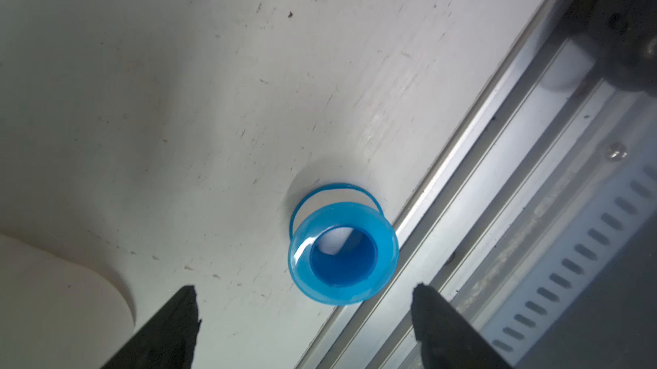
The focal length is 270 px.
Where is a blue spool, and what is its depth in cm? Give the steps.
Location: (341, 274)
Edge pixels: (290, 242), (398, 246)
Size in pixels = sqrt((398 - 290)**2 + (246 - 242)**2) = 108 px
Actual size ~ 5.1 cm
Depth = focal length * actual size / size in pixels = 270 * 5.1 / 108 = 12.8 cm
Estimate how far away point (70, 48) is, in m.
0.121
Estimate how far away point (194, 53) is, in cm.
12.4
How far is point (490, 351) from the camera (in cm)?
6.5
